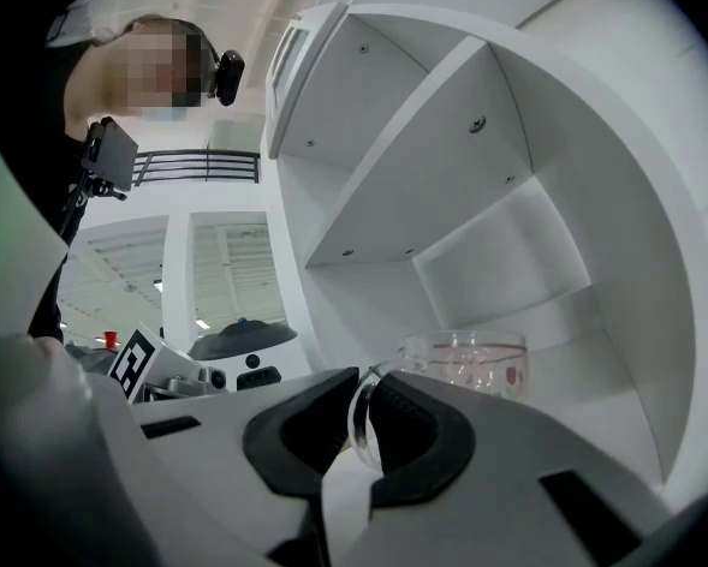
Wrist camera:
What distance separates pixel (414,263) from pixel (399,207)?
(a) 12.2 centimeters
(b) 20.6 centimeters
b
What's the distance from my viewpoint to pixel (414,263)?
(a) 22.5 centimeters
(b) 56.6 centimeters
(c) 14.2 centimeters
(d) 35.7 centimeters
d
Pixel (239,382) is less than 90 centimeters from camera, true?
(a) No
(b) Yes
b
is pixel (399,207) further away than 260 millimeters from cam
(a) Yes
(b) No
b
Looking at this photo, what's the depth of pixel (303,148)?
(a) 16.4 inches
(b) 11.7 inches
b
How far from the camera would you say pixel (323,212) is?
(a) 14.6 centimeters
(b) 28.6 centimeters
b
